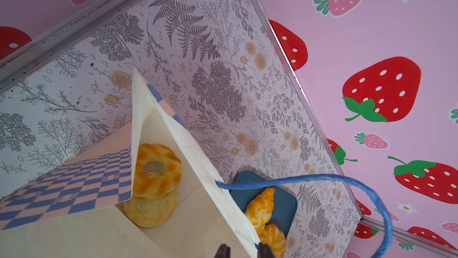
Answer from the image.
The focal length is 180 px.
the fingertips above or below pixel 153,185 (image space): below
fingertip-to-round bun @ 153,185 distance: 26cm
